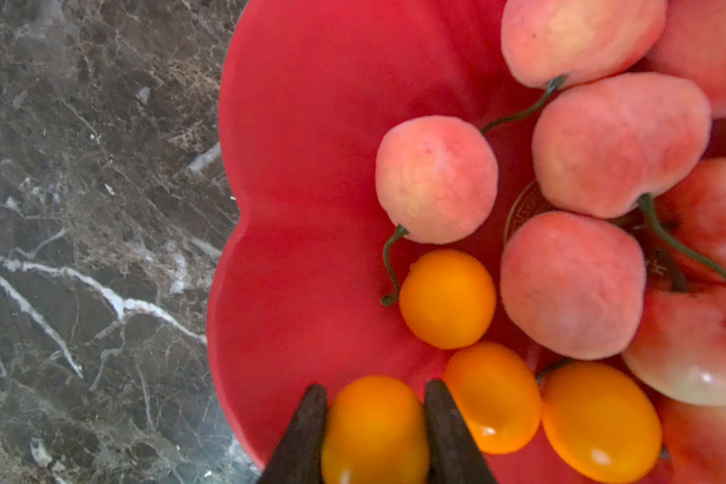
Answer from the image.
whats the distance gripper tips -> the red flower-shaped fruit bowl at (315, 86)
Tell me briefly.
Looks like 0.094 meters.

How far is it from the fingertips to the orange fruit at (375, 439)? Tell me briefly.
0.016 meters in a straight line.

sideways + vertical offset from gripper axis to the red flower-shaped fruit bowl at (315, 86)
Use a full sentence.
It's 0.021 meters left and 0.078 meters up in the gripper's frame.

